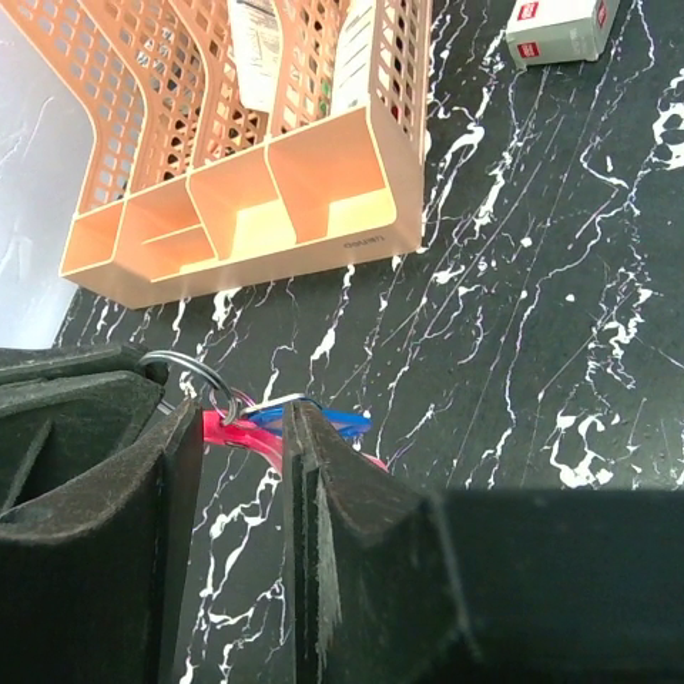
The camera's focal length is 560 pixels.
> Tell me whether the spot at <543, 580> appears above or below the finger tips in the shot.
below
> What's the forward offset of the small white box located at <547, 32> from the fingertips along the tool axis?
0.304m
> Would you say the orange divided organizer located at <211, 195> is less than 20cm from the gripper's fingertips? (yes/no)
no
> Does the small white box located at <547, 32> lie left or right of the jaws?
right
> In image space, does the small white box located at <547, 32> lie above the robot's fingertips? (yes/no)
yes
